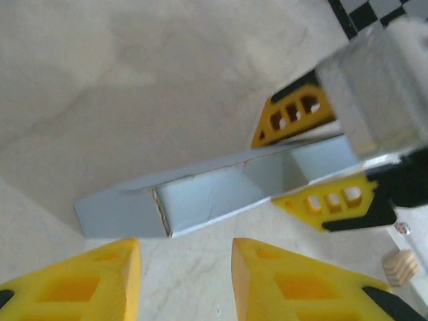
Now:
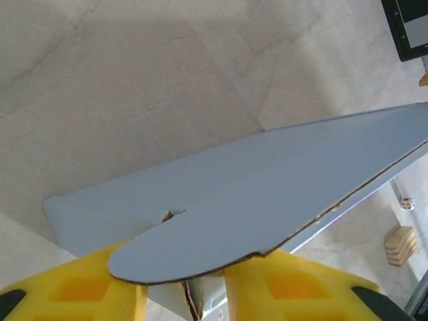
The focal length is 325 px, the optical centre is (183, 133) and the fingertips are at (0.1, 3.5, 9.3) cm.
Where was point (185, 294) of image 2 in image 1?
[158, 207]
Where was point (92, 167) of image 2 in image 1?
[109, 178]
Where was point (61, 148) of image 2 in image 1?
[87, 165]
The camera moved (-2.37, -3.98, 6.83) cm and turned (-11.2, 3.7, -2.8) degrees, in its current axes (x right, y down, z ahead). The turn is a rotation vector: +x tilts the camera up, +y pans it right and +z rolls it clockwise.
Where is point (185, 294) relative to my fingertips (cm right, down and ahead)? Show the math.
In image 1: (158, 207)
Lens distortion: small
With the camera's turn undone = (158, 207) rotated by (11.2, -3.7, 2.8) degrees = (136, 141)
Disparity in y = 141 − 294 = -153 px
Pixels from centre = 141 − 133 = 8 px
Depth = (focal length × move down − pixels from centre × move ahead) ÷ disparity = (325 × (-3.98) − 8 × 6.83) ÷ (-153) = (-1293.5 − 54.64) ÷ (-153) = -1348.14 ÷ (-153) = 8.8 cm
Right of the camera = (x − centre x) × depth ÷ focal length = (185 − 183) × 8.8 ÷ 325 = 0.1 cm
Down from the camera = (y − centre y) × depth ÷ focal length = (294 − 133) × 8.8 ÷ 325 = 4.4 cm
Offset = (right, down, depth) − fingertips = (0.1, 4.4, 8.8) − (0.1, 3.5, 9.3) = (0.0, 0.9, -0.5) cm
Between the fingers? yes
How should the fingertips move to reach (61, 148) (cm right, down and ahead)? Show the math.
In image 1: (87, 165)
Lens distortion: small
With the camera's turn undone = (87, 165) rotated by (11.2, -3.7, 2.8) degrees = (64, 96)
Disparity in y = 96 − 148 = -52 px
Pixels from centre = 96 − 133 = -37 px
Depth = (focal length × move down − pixels from centre × move ahead) ÷ disparity = (325 × (-3.98) − (-37) × 6.83) ÷ (-52) = (-1293.5 − (-252.71)) ÷ (-52) = -1040.79 ÷ (-52) = 20.0 cm
Right of the camera = (x − centre x) × depth ÷ focal length = (61 − 183) × 20.0 ÷ 325 = -7.5 cm
Down from the camera = (y − centre y) × depth ÷ focal length = (148 − 133) × 20.0 ÷ 325 = 0.9 cm
Offset = (right, down, depth) − fingertips = (-7.5, 0.9, 20.0) − (0.1, 3.5, 9.3) = (-7.6, -2.6, 10.7) cm
Between the fingers? no
